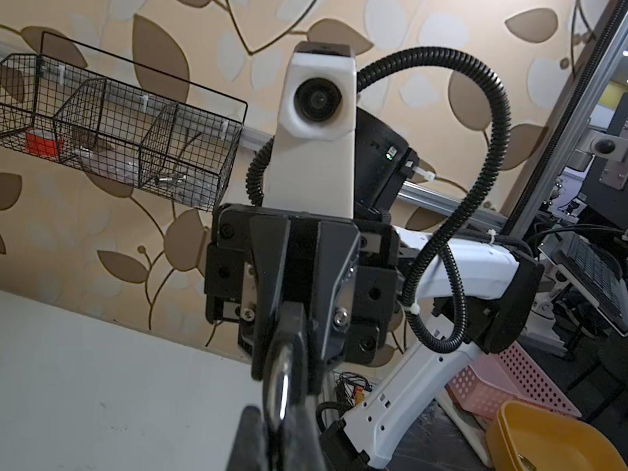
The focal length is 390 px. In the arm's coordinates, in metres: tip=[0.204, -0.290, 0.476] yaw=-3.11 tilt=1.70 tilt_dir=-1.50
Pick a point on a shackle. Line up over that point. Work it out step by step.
Shackle: at (277, 380)
Spot straight below the gripper: below the picture
Error right in the picture ≈ 0.000 m
Error up in the picture ≈ 0.013 m
Picture right, in the arm's axes = (cos(yaw), sin(yaw)) = (cos(-3.11), sin(-3.11)) = (-1.000, -0.032)
Picture up, in the arm's axes = (-sin(yaw), cos(yaw)) = (0.032, -1.000)
Move = error right · picture right + error up · picture up = 0.000 · (-1.000, -0.032) + 0.013 · (0.032, -1.000) = (0.000, -0.013) m
Goal = tip + move = (0.204, -0.290) + (0.000, -0.013) = (0.204, -0.303) m
Length of the move = √(0.000² + (-0.013)²) = 0.013 m
Lined up before moving (within 0.02 m)? 0.013 < 0.02, so yes
